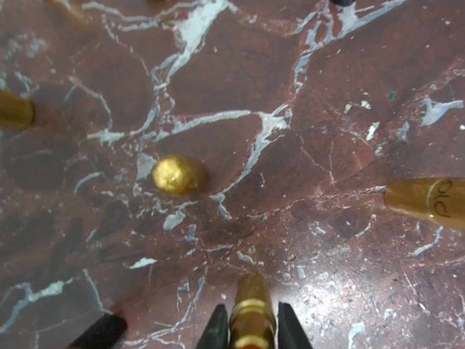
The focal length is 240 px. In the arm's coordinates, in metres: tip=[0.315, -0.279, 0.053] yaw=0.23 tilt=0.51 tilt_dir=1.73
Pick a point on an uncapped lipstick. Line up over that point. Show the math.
Uncapped lipstick: at (251, 336)
Where the gripper would land: (252, 313)
Offset right in the image ≈ -0.001 m
Offset up in the image ≈ 0.000 m
Image right, in the arm's axes = (cos(yaw), sin(yaw)) = (cos(0.23), sin(0.23)) = (0.974, 0.228)
Image up, in the arm's axes = (-sin(yaw), cos(yaw)) = (-0.228, 0.974)
Move = offset right · image right + offset up · image up = -0.001 · (0.974, 0.228) + 0.000 · (-0.228, 0.974) = (-0.001, 0.000) m
Goal = tip + move = (0.315, -0.279) + (-0.001, 0.000) = (0.314, -0.279) m
Length of the move = √((-0.001)² + 0.000²) = 0.001 m
Lined up to begin with (within 0.02 m)? 0.001 < 0.02, so yes
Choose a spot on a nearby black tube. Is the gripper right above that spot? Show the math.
Nearby black tube: at (101, 336)
Where the gripper would land: (252, 313)
Offset right in the image ≈ -0.071 m
Offset up in the image ≈ -0.020 m
Image right, in the arm's axes = (cos(yaw), sin(yaw)) = (cos(0.23), sin(0.23)) = (0.974, 0.228)
Image up, in the arm's axes = (-sin(yaw), cos(yaw)) = (-0.228, 0.974)
Move = offset right · image right + offset up · image up = -0.071 · (0.974, 0.228) + (-0.020) · (-0.228, 0.974) = (-0.065, -0.036) m
Goal = tip + move = (0.315, -0.279) + (-0.065, -0.036) = (0.250, -0.315) m
Length of the move = √((-0.065)² + (-0.036)²) = 0.074 m
Lined up (within 0.02 m)? 0.074 ≥ 0.02, so no
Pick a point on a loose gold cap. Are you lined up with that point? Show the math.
Loose gold cap: at (178, 180)
Where the gripper would land: (252, 313)
Offset right in the image ≈ -0.030 m
Offset up in the image ≈ 0.049 m
Image right, in the arm's axes = (cos(yaw), sin(yaw)) = (cos(0.23), sin(0.23)) = (0.974, 0.228)
Image up, in the arm's axes = (-sin(yaw), cos(yaw)) = (-0.228, 0.974)
Move = offset right · image right + offset up · image up = -0.030 · (0.974, 0.228) + 0.049 · (-0.228, 0.974) = (-0.040, 0.041) m
Goal = tip + move = (0.315, -0.279) + (-0.040, 0.041) = (0.275, -0.238) m
Length of the move = √((-0.040)² + 0.041²) = 0.057 m
Lined up (within 0.02 m)? 0.057 ≥ 0.02, so no
